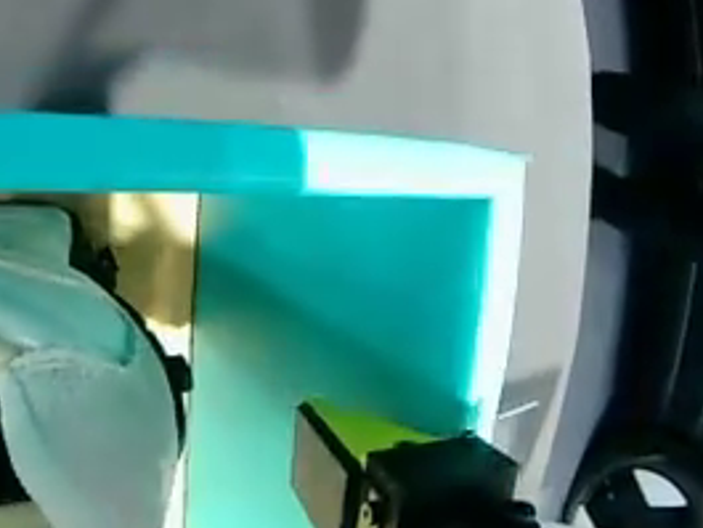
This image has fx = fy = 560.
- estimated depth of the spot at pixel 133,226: 7.3 in.
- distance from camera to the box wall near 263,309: 6.1 in.
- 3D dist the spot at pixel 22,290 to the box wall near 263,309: 2.9 in.
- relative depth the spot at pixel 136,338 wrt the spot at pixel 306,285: -1.1 in.
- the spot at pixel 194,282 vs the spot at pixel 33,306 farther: The spot at pixel 194,282.
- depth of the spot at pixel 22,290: 3.5 in.
